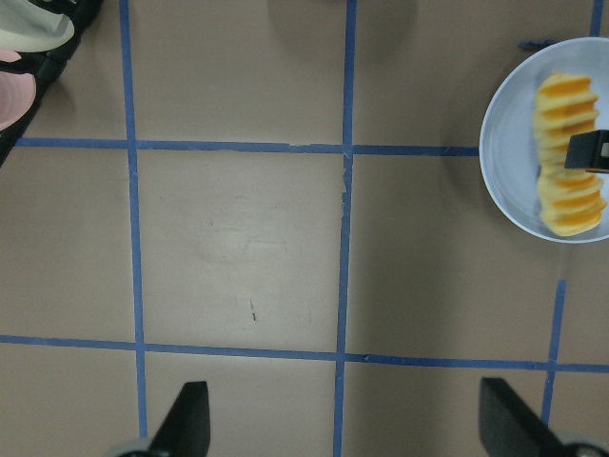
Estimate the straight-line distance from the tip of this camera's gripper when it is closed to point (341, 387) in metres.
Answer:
0.386

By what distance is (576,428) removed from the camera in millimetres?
512

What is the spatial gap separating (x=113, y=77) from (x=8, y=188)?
18.2cm

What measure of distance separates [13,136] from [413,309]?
0.487m

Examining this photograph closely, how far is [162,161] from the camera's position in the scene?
0.491 metres

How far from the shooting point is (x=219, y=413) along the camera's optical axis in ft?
1.769

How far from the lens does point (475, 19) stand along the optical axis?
0.446 meters

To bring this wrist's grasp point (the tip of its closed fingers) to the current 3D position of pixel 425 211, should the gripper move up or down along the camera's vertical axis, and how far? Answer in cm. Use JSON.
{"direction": "up", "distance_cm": 7.8}

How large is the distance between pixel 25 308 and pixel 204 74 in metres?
0.354

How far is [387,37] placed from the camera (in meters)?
0.454

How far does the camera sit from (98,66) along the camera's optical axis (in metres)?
0.478

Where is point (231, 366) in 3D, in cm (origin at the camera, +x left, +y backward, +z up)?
(9.0, -52.8, -16.2)

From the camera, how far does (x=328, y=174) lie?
0.481 metres

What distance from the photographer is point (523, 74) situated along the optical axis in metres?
0.434

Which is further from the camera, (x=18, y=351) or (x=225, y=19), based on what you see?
(x=18, y=351)

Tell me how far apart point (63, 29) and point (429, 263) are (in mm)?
447

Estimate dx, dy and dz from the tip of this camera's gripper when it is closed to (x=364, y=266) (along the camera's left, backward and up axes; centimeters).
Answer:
(-5.3, -33.6, 1.7)

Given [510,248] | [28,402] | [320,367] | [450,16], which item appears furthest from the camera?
[28,402]

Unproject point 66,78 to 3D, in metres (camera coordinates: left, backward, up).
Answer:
(0.264, -0.482, 0.166)

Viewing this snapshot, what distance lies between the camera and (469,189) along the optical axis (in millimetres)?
475

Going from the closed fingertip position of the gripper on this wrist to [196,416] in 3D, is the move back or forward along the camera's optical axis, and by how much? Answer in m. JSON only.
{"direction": "back", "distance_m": 0.030}

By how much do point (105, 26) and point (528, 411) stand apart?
520 millimetres

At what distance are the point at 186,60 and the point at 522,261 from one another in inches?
16.72

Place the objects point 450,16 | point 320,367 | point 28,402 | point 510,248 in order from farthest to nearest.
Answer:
point 28,402 > point 320,367 > point 510,248 > point 450,16

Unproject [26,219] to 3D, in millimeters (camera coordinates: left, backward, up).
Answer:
(328, -514, 13)

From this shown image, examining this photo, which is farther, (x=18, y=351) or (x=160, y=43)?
(x=18, y=351)
